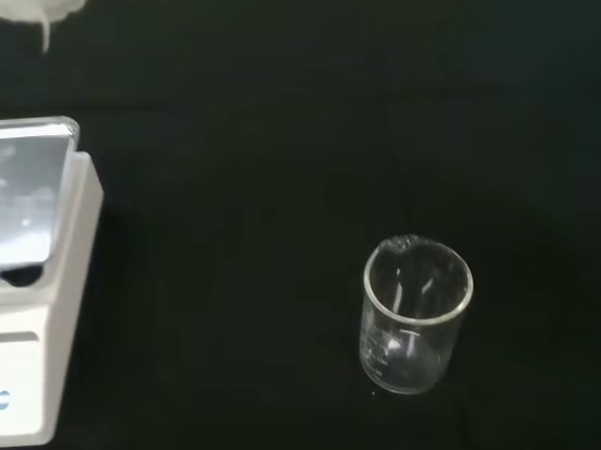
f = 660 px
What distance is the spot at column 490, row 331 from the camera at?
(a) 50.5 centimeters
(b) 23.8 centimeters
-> a
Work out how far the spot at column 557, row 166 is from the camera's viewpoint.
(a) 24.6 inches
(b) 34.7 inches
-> a
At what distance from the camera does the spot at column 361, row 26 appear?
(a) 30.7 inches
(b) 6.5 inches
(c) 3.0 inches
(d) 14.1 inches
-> a
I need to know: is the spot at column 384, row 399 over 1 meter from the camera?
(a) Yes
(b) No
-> b
